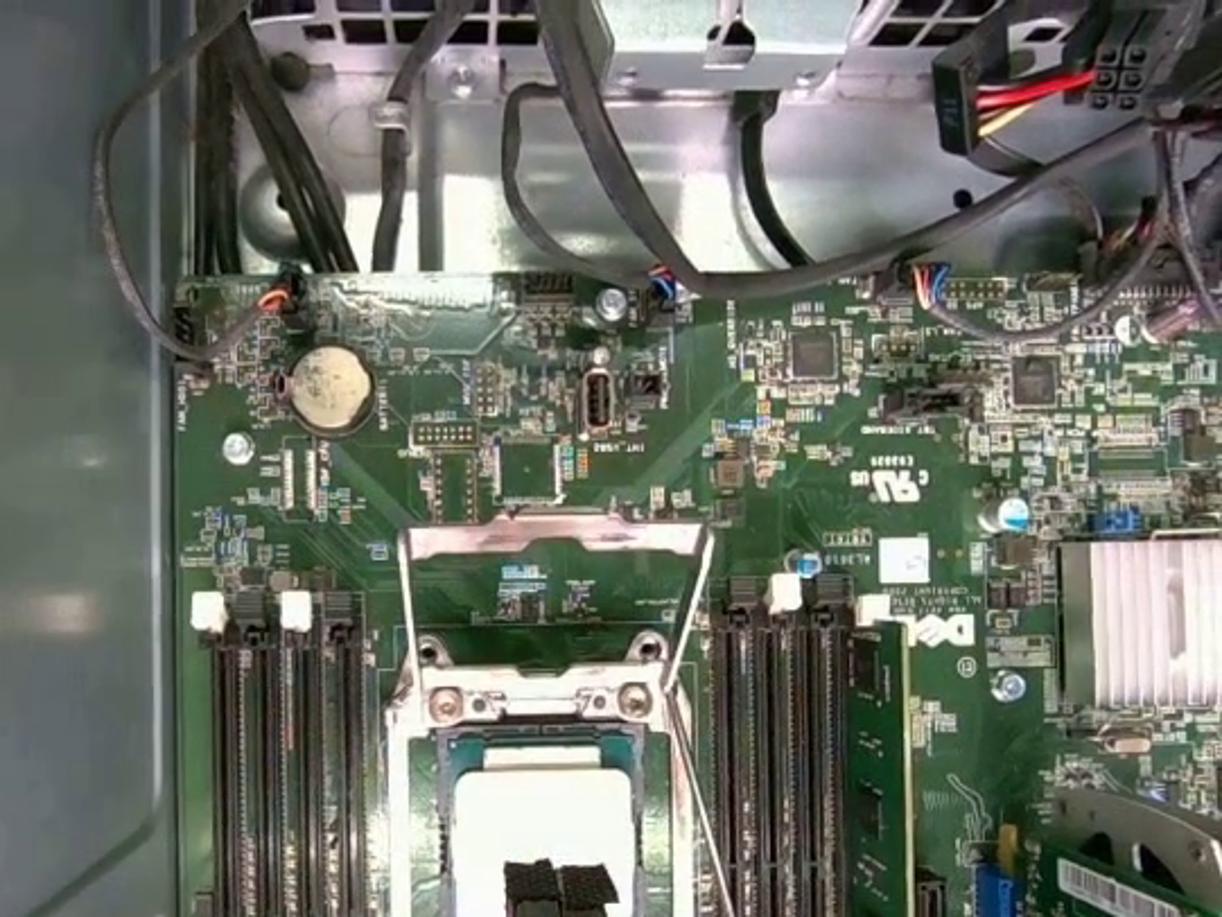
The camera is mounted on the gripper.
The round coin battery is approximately 23 mm in width.
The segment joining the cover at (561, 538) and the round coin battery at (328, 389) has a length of 68 mm.
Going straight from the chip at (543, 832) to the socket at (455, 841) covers 21 mm.
